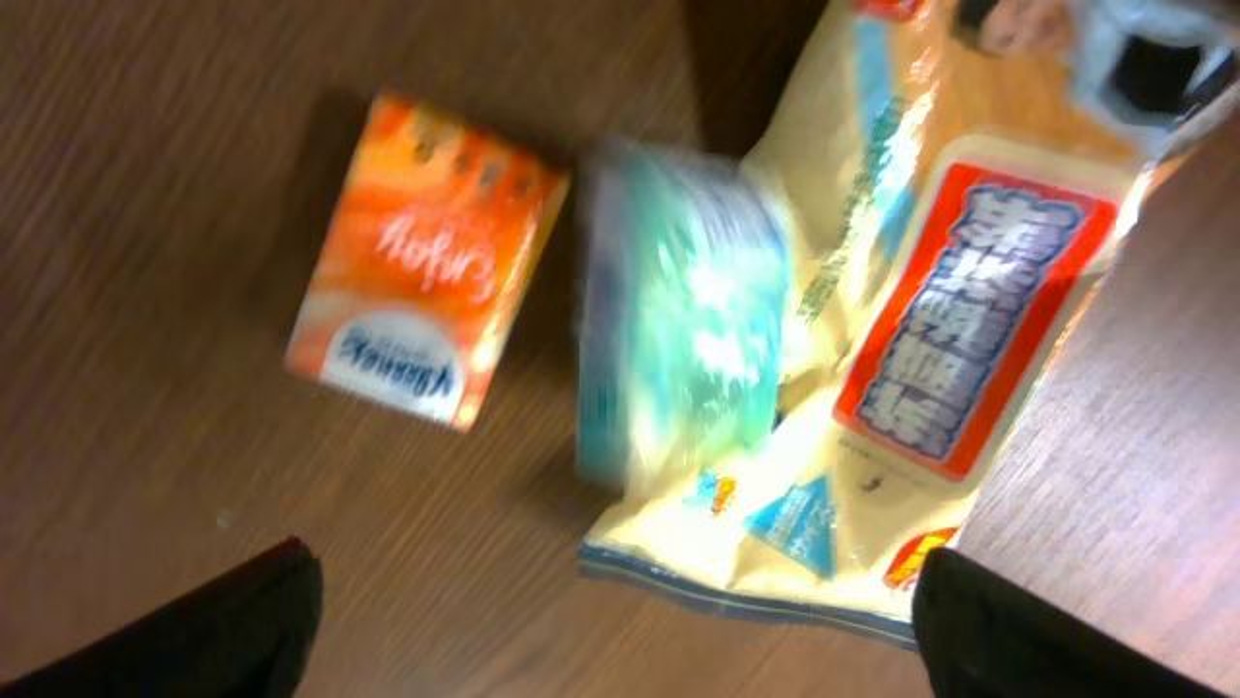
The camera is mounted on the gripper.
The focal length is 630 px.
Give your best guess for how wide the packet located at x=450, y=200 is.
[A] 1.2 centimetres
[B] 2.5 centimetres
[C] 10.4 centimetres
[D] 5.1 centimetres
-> D
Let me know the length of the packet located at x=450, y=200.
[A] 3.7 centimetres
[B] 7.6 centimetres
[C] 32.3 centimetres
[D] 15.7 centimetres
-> B
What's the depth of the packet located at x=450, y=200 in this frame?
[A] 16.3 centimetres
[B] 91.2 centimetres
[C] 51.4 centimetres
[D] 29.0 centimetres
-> A
